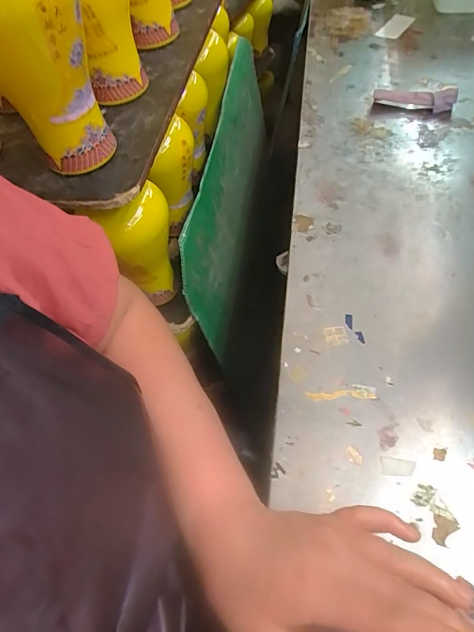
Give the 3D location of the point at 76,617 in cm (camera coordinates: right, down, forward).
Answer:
(-7.5, 14.1, 19.4)

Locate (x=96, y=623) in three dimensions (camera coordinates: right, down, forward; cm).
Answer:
(-6.8, 14.9, 20.0)

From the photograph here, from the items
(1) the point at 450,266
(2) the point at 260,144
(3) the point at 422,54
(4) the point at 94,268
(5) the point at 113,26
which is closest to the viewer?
(4) the point at 94,268

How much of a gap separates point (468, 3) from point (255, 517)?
101.3cm

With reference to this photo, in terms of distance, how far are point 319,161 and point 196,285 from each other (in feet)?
0.823

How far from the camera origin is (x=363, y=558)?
0.835 ft

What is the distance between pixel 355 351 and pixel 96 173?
309 mm

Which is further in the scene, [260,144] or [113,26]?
[260,144]

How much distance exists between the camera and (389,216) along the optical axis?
0.527m

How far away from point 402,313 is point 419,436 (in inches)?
5.19

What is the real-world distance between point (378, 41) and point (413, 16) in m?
0.081

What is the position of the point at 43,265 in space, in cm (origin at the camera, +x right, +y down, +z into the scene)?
(-12.2, -3.2, 25.9)

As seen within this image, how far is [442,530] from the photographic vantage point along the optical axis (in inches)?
13.02

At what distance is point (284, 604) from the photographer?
0.755 feet

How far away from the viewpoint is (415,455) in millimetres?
364

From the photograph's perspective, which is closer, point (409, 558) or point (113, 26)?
point (409, 558)

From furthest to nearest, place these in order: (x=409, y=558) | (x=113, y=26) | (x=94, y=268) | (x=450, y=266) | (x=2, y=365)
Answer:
(x=450, y=266) > (x=113, y=26) > (x=94, y=268) > (x=409, y=558) > (x=2, y=365)

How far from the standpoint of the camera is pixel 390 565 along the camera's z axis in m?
0.254

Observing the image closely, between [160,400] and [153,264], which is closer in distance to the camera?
[160,400]

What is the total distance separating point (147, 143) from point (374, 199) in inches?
11.97

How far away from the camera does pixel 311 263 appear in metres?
0.490

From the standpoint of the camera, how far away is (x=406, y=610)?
227 mm

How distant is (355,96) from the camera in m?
0.660
